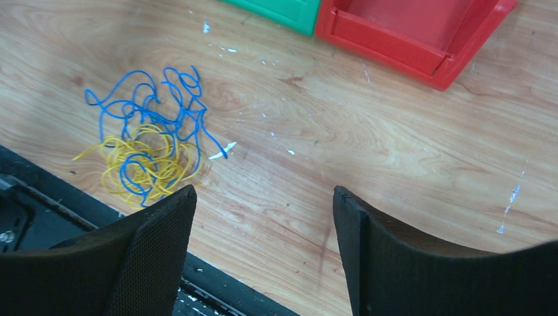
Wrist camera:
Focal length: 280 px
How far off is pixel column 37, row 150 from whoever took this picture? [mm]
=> 346 mm
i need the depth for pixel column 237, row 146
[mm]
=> 289 mm
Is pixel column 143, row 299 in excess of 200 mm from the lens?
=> no
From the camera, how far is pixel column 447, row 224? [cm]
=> 24.3 cm
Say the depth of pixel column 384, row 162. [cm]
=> 25.7 cm
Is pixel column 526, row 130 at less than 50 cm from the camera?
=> yes
